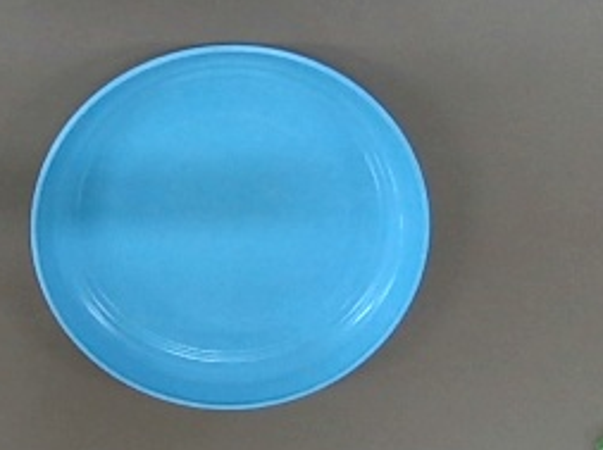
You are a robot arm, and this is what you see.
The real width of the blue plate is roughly 196 mm.
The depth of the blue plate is 473 mm.
